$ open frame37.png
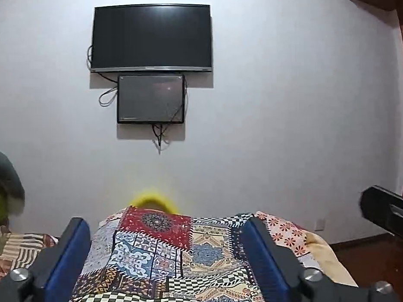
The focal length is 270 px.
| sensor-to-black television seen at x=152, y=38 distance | 1.46 metres |
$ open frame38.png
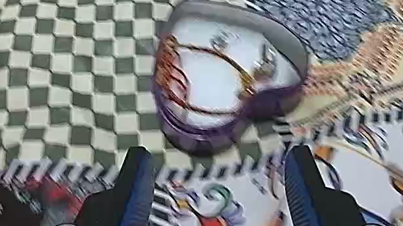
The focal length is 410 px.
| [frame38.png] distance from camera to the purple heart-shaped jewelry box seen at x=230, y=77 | 0.25 metres |
